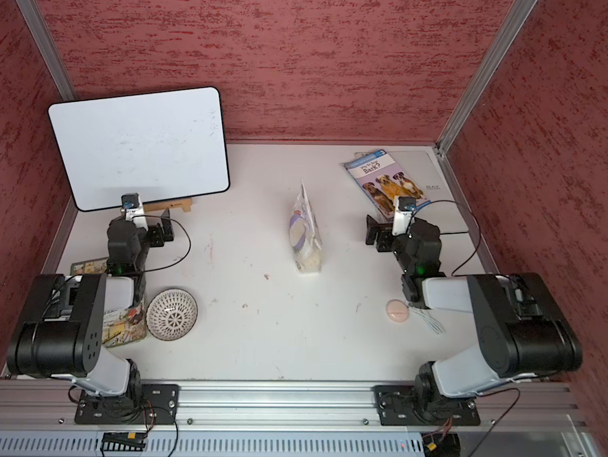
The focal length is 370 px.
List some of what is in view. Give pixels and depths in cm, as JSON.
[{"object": "oats bag white purple", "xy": [306, 244], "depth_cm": 86.8}, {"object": "pink round case", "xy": [397, 310], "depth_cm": 87.2}]
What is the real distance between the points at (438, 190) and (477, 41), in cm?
42.8
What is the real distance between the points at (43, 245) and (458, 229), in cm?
114.2
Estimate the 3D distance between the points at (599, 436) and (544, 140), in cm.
60.0
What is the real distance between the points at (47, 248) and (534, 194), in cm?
126.1
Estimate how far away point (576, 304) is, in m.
0.760
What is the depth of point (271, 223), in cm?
104.6
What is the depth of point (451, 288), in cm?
61.0
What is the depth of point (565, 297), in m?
0.788
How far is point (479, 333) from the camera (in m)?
0.505
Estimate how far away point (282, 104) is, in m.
1.152
